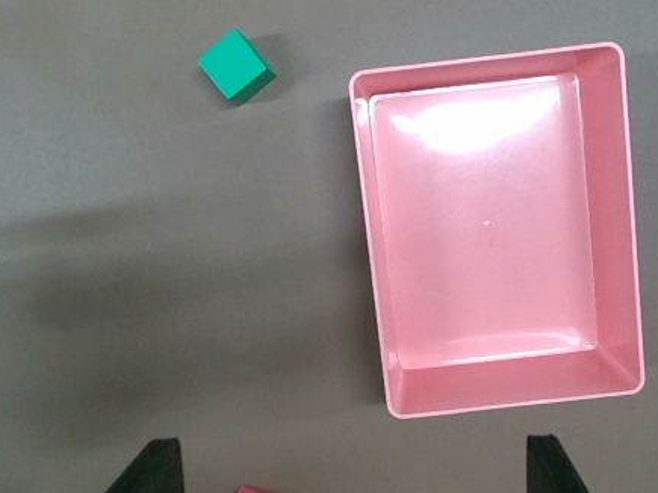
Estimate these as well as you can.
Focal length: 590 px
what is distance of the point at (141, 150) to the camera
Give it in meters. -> 0.646 m
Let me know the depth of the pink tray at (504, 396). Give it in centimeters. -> 55.3 cm
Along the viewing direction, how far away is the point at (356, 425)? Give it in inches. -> 26.1 in
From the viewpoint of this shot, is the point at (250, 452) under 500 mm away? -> no
